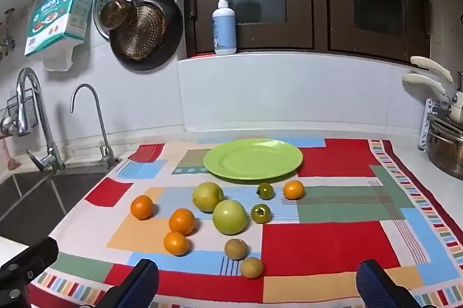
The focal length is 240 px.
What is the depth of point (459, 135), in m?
0.422
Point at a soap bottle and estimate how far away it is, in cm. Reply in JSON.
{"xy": [225, 40], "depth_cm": 52.7}
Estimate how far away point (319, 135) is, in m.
0.632
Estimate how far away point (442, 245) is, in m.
0.283
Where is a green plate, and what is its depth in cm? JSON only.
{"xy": [242, 159], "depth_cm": 55.3}
